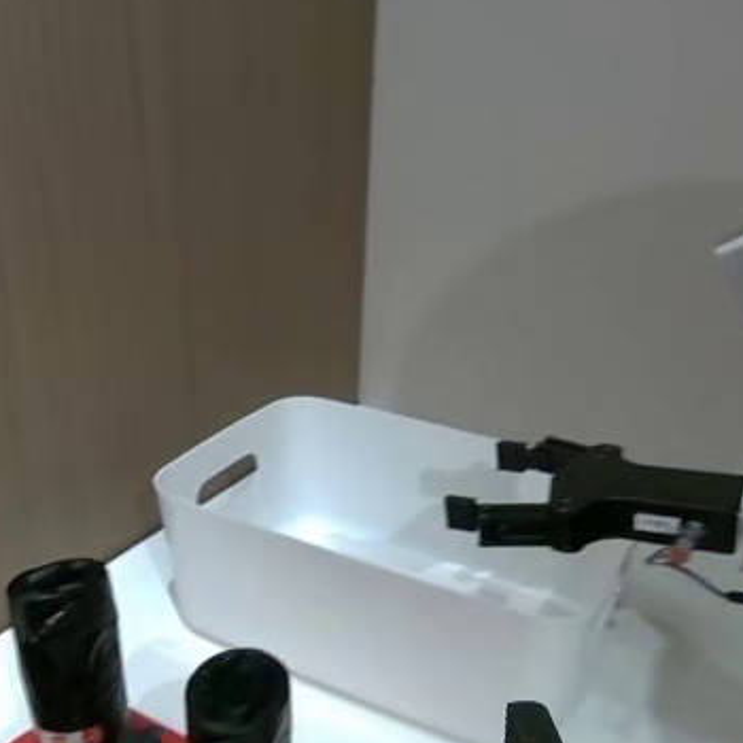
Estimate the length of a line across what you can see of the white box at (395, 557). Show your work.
Physical span ≈ 30.0 cm
Opposite edges: (166, 467), (597, 637)
Span in the image = √((597 - 166)² + (637 - 467)²) = 463 px
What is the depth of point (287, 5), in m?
0.686
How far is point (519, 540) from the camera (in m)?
0.447
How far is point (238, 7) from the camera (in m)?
0.640
